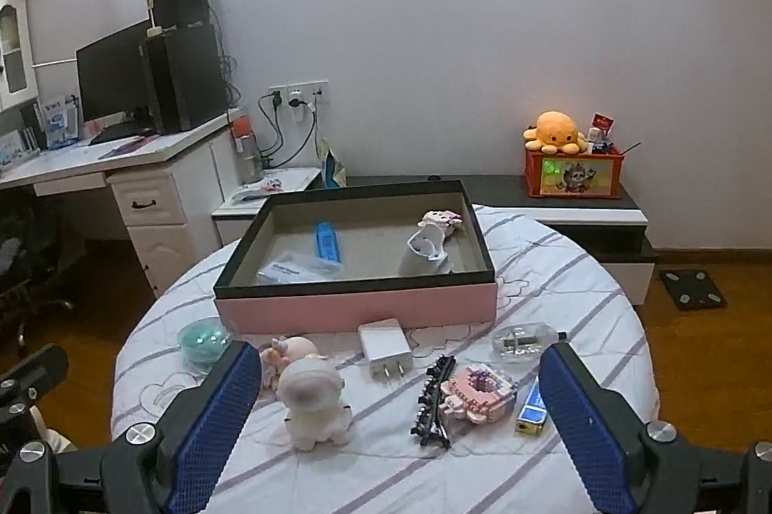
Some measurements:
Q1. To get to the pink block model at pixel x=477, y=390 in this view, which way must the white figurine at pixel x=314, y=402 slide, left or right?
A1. right

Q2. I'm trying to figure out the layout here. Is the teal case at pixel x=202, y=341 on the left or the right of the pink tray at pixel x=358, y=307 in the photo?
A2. left

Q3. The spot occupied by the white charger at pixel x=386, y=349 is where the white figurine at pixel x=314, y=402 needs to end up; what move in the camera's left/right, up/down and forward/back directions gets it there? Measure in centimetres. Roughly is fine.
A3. right by 5, up by 2, forward by 8

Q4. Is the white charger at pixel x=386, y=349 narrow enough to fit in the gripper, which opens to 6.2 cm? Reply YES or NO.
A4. YES

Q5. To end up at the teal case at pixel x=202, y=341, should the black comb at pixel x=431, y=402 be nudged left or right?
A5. left

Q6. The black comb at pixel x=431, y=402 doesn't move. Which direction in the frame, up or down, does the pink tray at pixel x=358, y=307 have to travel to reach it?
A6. down

